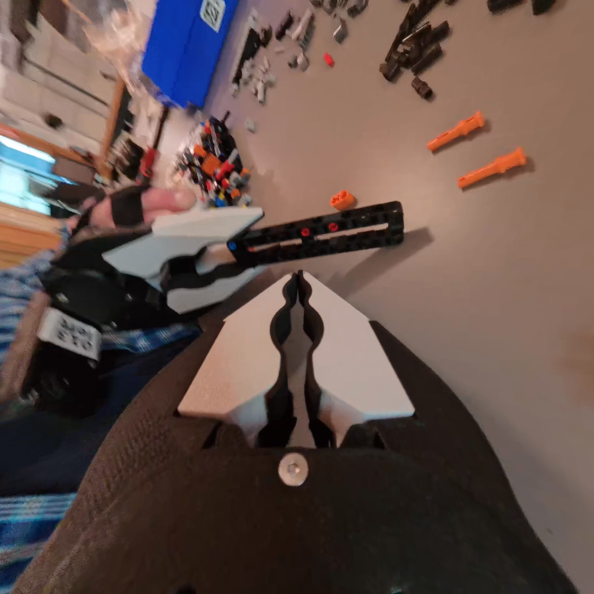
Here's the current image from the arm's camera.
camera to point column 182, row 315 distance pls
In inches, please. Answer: 8.2 inches
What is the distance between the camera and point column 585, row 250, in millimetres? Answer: 91 millimetres
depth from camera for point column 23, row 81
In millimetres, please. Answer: 4016 millimetres
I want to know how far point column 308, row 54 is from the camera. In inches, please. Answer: 9.5 inches
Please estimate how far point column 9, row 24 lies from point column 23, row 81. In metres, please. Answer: 4.516 metres
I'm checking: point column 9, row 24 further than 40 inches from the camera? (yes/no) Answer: yes
